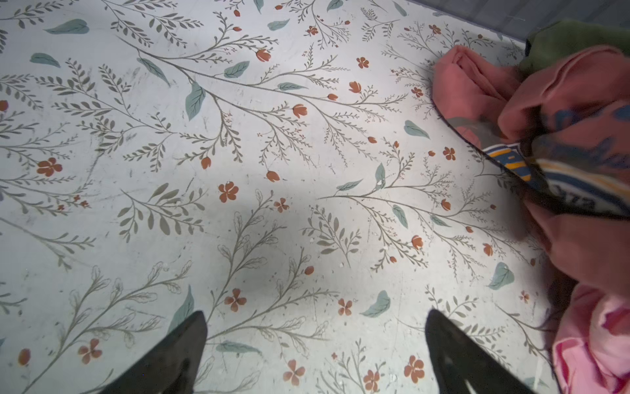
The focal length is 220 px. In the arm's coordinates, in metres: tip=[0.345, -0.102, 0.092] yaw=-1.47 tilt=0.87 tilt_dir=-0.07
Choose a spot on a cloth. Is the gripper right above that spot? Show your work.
Cloth: at (565, 37)
Going straight down, the gripper lands at: (292, 311)
Offset right in the image ≈ 0.262 m
Offset up in the image ≈ 0.233 m
Image right, in the arm's axes = (cos(yaw), sin(yaw)) = (cos(-1.47), sin(-1.47)) = (0.101, -0.995)
Image up, in the arm's axes = (-sin(yaw), cos(yaw)) = (0.995, 0.101)
Move = offset right × image right + offset up × image up = 0.262 × (0.101, -0.995) + 0.233 × (0.995, 0.101) = (0.258, -0.237) m
Target = tip + move = (0.345, -0.102) + (0.258, -0.237) = (0.603, -0.339) m
Distance to move = √(0.258² + (-0.237)²) = 0.350 m
Lined up (within 0.02 m)? 0.350 ≥ 0.02, so no
